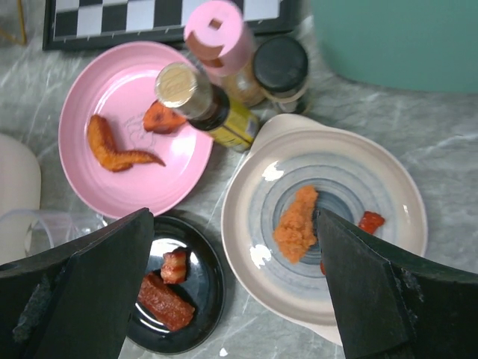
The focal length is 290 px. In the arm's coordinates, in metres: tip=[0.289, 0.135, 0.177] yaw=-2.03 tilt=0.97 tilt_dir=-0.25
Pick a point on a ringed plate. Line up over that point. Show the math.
Ringed plate: at (342, 188)
Spot straight below the gripper: (283, 205)
Error right in the picture ≈ 0.056 m
Error up in the picture ≈ 0.017 m
Picture right, in the arm's axes = (cos(yaw), sin(yaw)) = (cos(-2.03), sin(-2.03)) = (-0.443, -0.896)
Picture up, in the arm's axes = (-sin(yaw), cos(yaw)) = (0.896, -0.443)
Move = error right * picture right + error up * picture up = 0.056 * (-0.443, -0.896) + 0.017 * (0.896, -0.443) = (-0.010, -0.058) m
New position = tip + move = (0.289, 0.135) + (-0.010, -0.058) = (0.279, 0.077) m
Distance to move = sqrt((-0.010)^2 + (-0.058)^2) = 0.059 m
Already lined up (within 0.02 m)? 0.059 >= 0.02, so no
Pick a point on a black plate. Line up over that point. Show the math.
Black plate: at (202, 299)
Spot straight below the gripper: (283, 205)
Error right in the picture ≈ -0.091 m
Error up in the picture ≈ -0.104 m
Picture right, in the arm's axes = (cos(yaw), sin(yaw)) = (cos(-2.03), sin(-2.03)) = (-0.443, -0.896)
Picture up, in the arm's axes = (-sin(yaw), cos(yaw)) = (0.896, -0.443)
Move = error right * picture right + error up * picture up = -0.091 * (-0.443, -0.896) + (-0.104) * (0.896, -0.443) = (-0.053, 0.128) m
New position = tip + move = (0.289, 0.135) + (-0.053, 0.128) = (0.236, 0.263) m
Distance to move = sqrt((-0.053)^2 + 0.128^2) = 0.139 m
Already lined up (within 0.02 m)? 0.139 >= 0.02, so no
